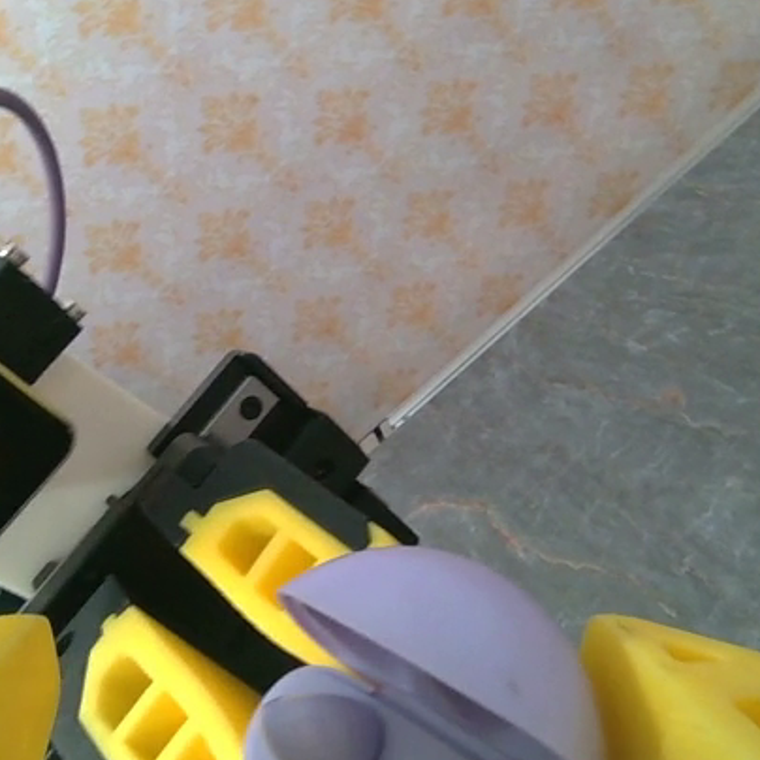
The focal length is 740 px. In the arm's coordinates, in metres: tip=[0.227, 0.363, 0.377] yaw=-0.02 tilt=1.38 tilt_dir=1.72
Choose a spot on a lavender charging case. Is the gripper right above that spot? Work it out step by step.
Lavender charging case: at (458, 651)
Where the gripper would land: (327, 654)
Gap right in the picture ≈ 0.020 m
Gap up in the picture ≈ -0.007 m
Picture right, in the arm's axes = (cos(yaw), sin(yaw)) = (cos(-0.02), sin(-0.02)) = (1.000, -0.020)
Picture up, in the arm's axes = (-sin(yaw), cos(yaw)) = (0.020, 1.000)
Move = gap right * picture right + gap up * picture up = 0.020 * (1.000, -0.020) + (-0.007) * (0.020, 1.000) = (0.020, -0.007) m
New position = tip + move = (0.227, 0.363) + (0.020, -0.007) = (0.247, 0.356) m
Length of the move = sqrt(0.020^2 + (-0.007)^2) = 0.021 m
Lined up (within 0.02 m)? 0.021 >= 0.02, so no
